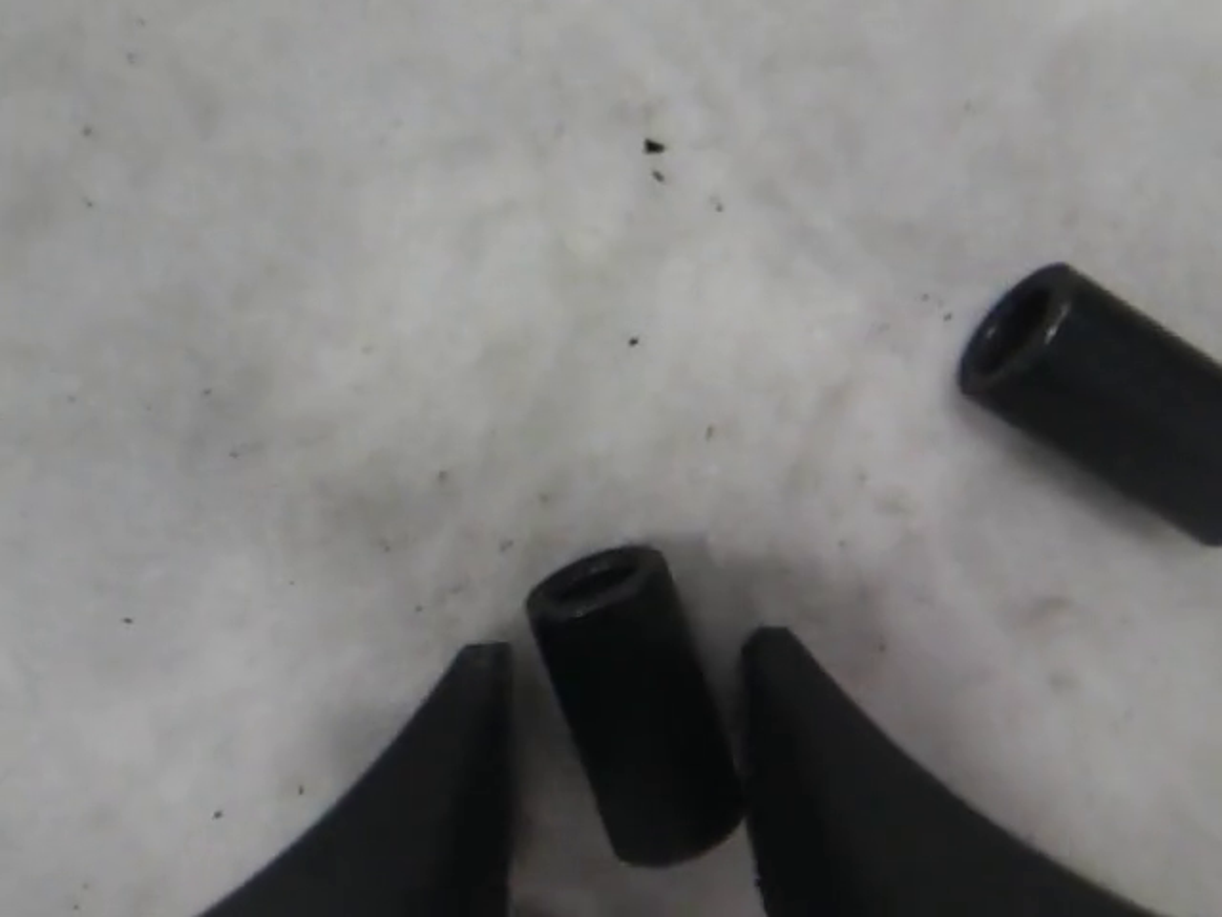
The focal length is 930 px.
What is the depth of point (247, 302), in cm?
11.7
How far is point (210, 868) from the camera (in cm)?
13.0
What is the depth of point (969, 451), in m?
0.12
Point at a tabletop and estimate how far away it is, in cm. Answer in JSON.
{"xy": [289, 289], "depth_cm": 11.6}
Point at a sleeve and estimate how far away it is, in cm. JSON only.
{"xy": [631, 736], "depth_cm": 10.8}
